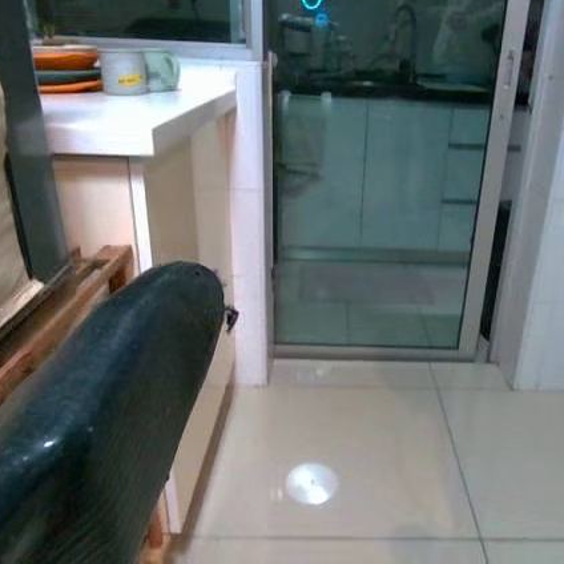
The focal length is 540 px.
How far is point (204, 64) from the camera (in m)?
1.053
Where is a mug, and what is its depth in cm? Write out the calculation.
Pixel: (123, 65)
Edge pixels: (122, 49), (125, 93)
Size in pixels = sqrt((125 - 122)^2 + (93 - 49)^2) = 44 px
Actual size: about 7.1 cm
Depth = focal length * actual size / size in pixels = 540 * 7.1 / 44 = 87.1 cm
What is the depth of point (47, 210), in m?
0.541
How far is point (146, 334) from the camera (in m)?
0.072
